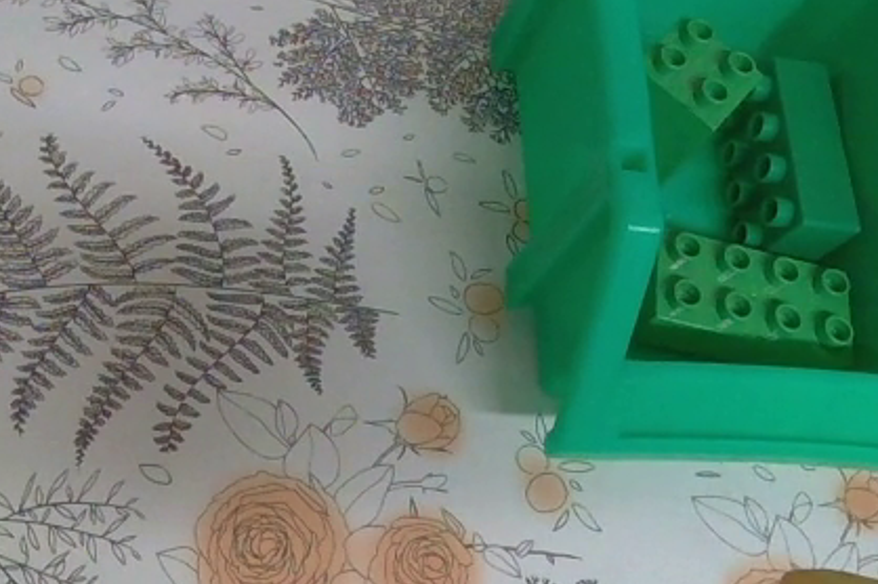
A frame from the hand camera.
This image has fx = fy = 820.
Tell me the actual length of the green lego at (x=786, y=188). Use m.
0.054 meters

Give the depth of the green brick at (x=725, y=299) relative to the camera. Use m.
0.238 meters

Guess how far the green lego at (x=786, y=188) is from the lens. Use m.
0.254 meters

